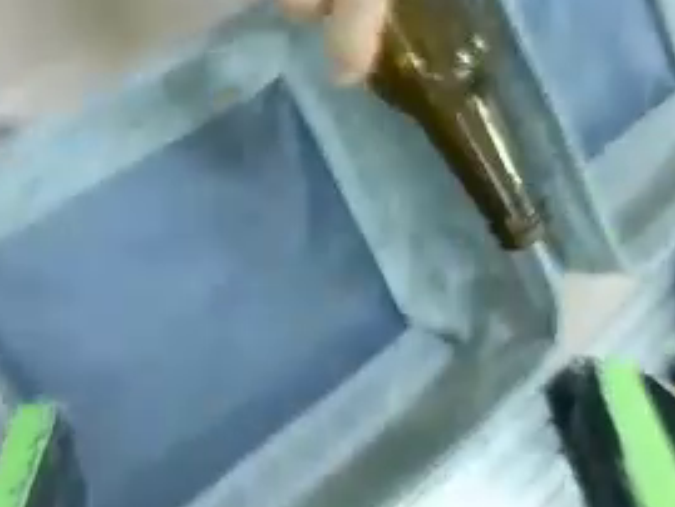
1. From the viewpoint of this shot, is the surface at (651, 164) under 0.44m away?
[A] No
[B] Yes
[A]
2. From the viewpoint of this shot, is the surface at (350, 51) under 0.1m away?
[A] No
[B] Yes
[A]
3. From the viewpoint of this shot, is the surface at (590, 224) under 1m away?
[A] No
[B] Yes
[B]
4. From the viewpoint of this shot, is the surface at (327, 184) under 0.3m away?
[A] Yes
[B] No
[B]
5. From the viewpoint of this shot, is the surface at (38, 46) under 0.2m away?
[A] Yes
[B] No
[B]
6. From the viewpoint of this shot, is the surface at (3, 51) under 0.2m away?
[A] No
[B] Yes
[A]
7. What is the true 3D distance from the surface at (350, 51) to the surface at (590, 224)?
[A] 0.215m
[B] 0.416m
[A]
8. How far off is the surface at (244, 154) from whoever took this picture?
[A] 0.457m
[B] 0.802m
[A]
